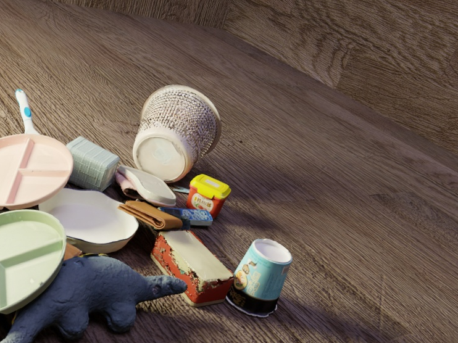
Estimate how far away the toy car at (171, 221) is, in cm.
123.7
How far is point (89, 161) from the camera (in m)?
1.270
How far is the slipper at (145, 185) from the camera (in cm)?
130.6
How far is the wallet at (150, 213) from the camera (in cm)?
115.4
